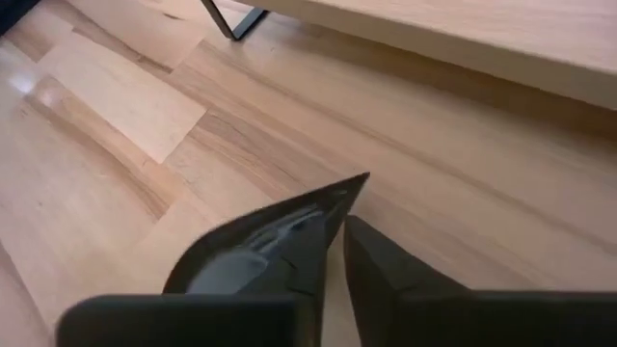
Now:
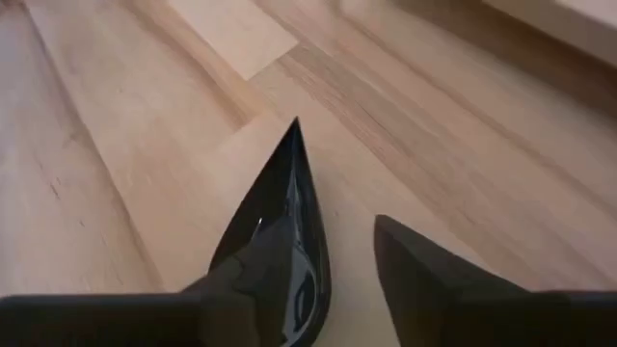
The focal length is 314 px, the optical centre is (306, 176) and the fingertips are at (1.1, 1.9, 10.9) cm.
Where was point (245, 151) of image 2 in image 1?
[167, 243]
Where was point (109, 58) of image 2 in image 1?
[25, 169]
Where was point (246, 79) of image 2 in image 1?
[160, 162]
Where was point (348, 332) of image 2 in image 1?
out of view
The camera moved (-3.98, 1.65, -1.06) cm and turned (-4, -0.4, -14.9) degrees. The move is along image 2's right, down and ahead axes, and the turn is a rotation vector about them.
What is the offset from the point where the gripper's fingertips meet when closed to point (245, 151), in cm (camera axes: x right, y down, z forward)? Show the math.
Match in image 1: (167, 243)
Lens distortion: small
Without the rotation = (167, 243) rotated by (4, 0.4, 14.9) degrees = (161, 183)
Shift in x = 161 - 245 = -84 px
Pixels from centre = 161 - 306 = -145 px
Depth = (focal length * move right - pixels from centre * move ahead) / shift = (314 * (-3.98) - (-145) * (-1.06)) / (-84) = (-1249.72 - 153.7) / (-84) = -1403.42 / (-84) = 16.7 cm
Right of the camera = (x - centre x) * depth / focal length = (245 - 306) * 16.7 / 314 = -3.2 cm
Down from the camera = (y - centre y) * depth / focal length = (151 - 176) * 16.7 / 314 = -1.3 cm
From the fingertips = (right, down, depth) - fingertips = (-3.2, -1.3, 16.7) - (1.1, 1.9, 10.9) = (-4.3, -3.2, 5.8) cm
Between the fingers? no
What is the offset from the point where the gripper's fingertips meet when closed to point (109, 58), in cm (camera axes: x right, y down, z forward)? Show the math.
Match in image 1: (25, 169)
Lens distortion: small
Without the rotation = (25, 169) rotated by (4, 0.4, 14.9) degrees = (40, 75)
Shift in x = 40 - 109 = -69 px
Pixels from centre = 40 - 306 = -266 px
Depth = (focal length * move right - pixels from centre * move ahead) / shift = (314 * (-3.98) - (-266) * (-1.06)) / (-69) = (-1249.72 - 281.96) / (-69) = -1531.68 / (-69) = 22.2 cm
Right of the camera: about -14.1 cm
Down from the camera: about -8.4 cm
From the fingertips = (right, down, depth) - fingertips = (-14.1, -8.4, 22.2) - (1.1, 1.9, 10.9) = (-15.2, -10.3, 11.3) cm
Between the fingers? no
